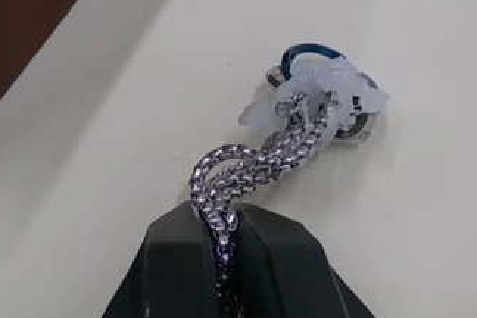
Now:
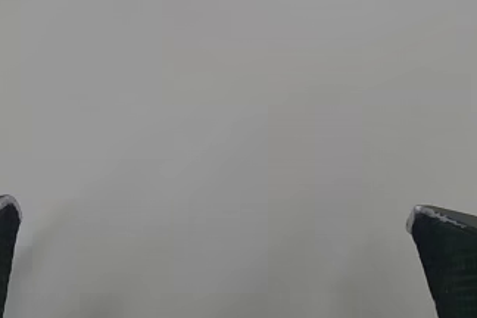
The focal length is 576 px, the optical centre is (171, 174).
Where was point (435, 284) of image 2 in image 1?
on the gripper
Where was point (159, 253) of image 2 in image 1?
out of view
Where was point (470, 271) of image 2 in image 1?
on the gripper
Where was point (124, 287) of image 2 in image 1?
out of view
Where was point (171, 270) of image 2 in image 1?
out of view
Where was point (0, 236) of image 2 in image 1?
on the gripper
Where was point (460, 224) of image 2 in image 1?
on the gripper
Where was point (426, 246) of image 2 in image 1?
on the gripper
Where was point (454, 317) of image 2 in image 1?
on the gripper
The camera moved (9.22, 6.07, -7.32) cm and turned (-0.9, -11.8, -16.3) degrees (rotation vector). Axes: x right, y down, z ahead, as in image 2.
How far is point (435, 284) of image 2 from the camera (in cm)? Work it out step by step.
In image 1: it moves with the camera, so can't triangulate
Depth ≈ 9.2 cm
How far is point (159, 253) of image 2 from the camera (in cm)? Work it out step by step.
In image 1: out of view, so can't triangulate
Depth ≈ 12.4 cm
